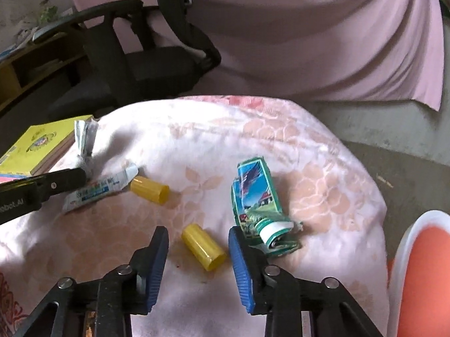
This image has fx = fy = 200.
Prompt: Seen from the camera, which is farther off, the yellow cap at (203, 247) or the twisted white wrapper at (85, 140)?
[a] the yellow cap
[b] the twisted white wrapper
Response: [b] the twisted white wrapper

Prompt: Seen from the camera, which is farther off, the crumpled green-and-blue carton at (255, 199) or the yellow book at (31, 149)?
[a] the yellow book
[b] the crumpled green-and-blue carton
Response: [a] the yellow book

Prompt: For my lab report, what is the width of the yellow cap at (203, 247)?
[a] 1.1 inches
[b] 0.6 inches
Response: [b] 0.6 inches

Prompt: Checking: how far is the white tube at (101, 189) from the twisted white wrapper at (85, 140)?
[a] 1.3 inches
[b] 2.4 inches
Response: [b] 2.4 inches

Prompt: How far away from the viewer does the white tube at (101, 189) sit?
[a] 1.9 inches
[b] 6.5 inches
[c] 1.0 inches
[d] 3.5 inches
Response: [b] 6.5 inches

